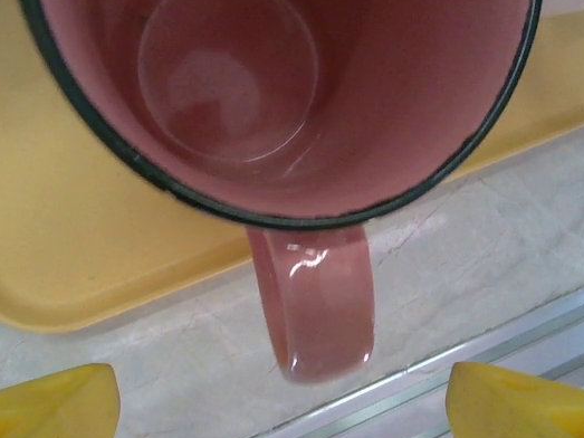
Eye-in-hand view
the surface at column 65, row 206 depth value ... 6.7 in.
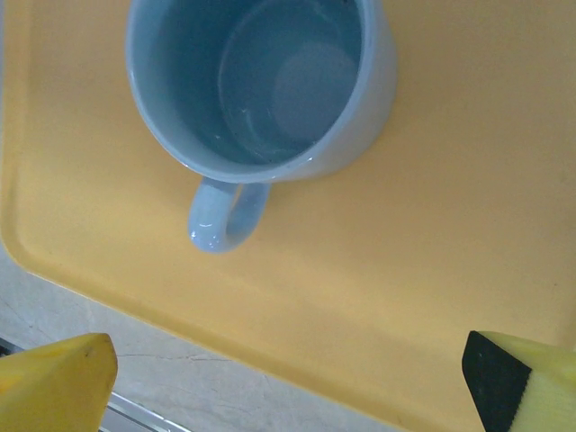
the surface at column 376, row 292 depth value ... 8.1 in.
